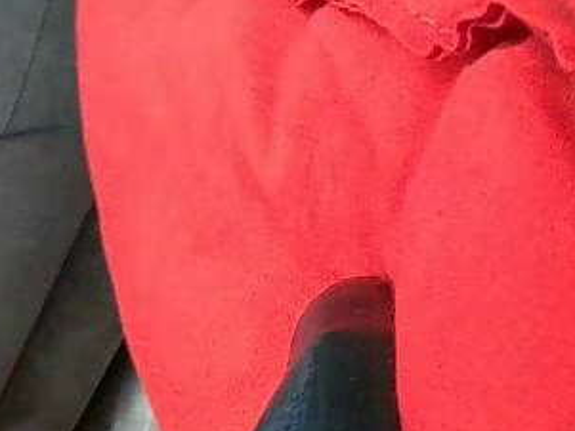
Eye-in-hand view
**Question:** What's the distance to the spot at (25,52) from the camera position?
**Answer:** 824 mm

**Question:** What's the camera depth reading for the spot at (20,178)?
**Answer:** 876 mm

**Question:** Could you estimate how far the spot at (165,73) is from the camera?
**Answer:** 190 mm

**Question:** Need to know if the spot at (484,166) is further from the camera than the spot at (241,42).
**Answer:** no

